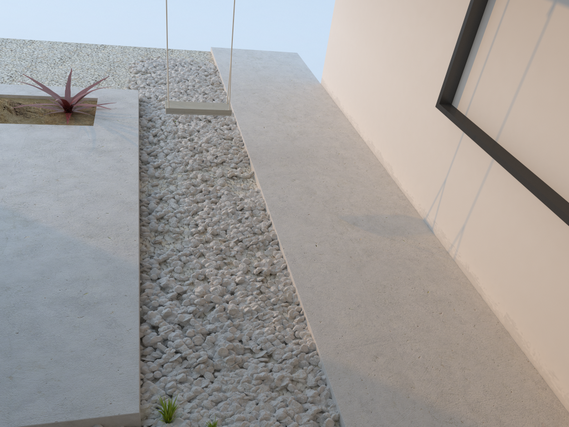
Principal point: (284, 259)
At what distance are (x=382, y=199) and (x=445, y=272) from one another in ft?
2.71

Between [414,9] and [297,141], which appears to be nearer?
[414,9]

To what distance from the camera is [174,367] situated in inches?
87.7

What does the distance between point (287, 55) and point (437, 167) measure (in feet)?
11.4

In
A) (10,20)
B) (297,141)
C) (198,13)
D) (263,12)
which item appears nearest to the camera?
(297,141)

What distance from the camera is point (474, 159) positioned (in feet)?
9.38

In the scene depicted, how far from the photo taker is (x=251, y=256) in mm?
2954

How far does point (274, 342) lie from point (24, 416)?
110cm

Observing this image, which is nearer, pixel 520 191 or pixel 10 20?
pixel 520 191

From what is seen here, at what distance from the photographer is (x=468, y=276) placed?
2969 mm

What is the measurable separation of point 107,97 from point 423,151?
2689mm

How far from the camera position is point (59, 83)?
181 inches

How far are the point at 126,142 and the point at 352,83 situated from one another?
2144mm

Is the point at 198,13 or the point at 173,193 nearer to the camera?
the point at 173,193

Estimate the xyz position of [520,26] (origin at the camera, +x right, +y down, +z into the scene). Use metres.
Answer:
(1.18, -1.16, 2.44)

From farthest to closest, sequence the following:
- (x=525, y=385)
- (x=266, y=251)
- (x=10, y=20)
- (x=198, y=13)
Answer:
(x=198, y=13), (x=10, y=20), (x=266, y=251), (x=525, y=385)

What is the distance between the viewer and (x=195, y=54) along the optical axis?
575 cm

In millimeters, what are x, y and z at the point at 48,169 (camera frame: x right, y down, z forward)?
(-1544, -591, 3204)

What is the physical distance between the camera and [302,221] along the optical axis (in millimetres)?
3226

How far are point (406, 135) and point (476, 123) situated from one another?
85cm

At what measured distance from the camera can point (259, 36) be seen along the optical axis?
29.5ft

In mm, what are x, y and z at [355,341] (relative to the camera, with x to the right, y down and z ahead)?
(357, 406, 2453)

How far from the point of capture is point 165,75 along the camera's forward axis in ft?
16.4
